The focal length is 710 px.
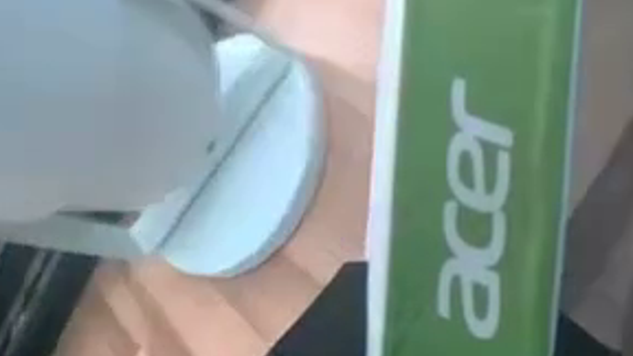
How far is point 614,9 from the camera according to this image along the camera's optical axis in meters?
0.214

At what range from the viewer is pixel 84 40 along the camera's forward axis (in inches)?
8.38

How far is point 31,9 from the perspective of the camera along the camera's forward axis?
0.196m

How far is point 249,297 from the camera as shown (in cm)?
28.5

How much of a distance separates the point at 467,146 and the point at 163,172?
8.48 inches

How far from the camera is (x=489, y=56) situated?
0.196 ft

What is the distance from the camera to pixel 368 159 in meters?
0.265

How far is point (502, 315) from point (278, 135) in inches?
8.75

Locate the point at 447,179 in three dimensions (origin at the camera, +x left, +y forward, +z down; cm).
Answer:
(-1.1, 6.0, 0.0)

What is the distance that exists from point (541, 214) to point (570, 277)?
15.6 cm

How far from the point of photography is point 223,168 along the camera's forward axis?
291 millimetres

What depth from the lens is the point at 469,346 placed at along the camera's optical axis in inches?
2.36

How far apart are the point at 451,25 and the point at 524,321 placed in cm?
2.6

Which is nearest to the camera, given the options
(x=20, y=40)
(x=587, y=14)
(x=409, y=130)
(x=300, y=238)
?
(x=409, y=130)

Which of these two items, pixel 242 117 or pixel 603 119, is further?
pixel 242 117

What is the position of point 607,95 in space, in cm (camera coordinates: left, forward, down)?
(-8.7, 20.9, -2.5)

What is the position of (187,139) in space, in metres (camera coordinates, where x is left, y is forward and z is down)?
(0.047, 0.264, -0.014)

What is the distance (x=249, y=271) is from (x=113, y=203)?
0.061m

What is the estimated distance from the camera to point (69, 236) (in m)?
0.279

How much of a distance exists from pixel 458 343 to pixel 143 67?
0.638ft

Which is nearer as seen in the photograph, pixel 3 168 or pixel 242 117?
pixel 3 168

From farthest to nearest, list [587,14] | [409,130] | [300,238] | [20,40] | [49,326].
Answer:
1. [49,326]
2. [300,238]
3. [587,14]
4. [20,40]
5. [409,130]
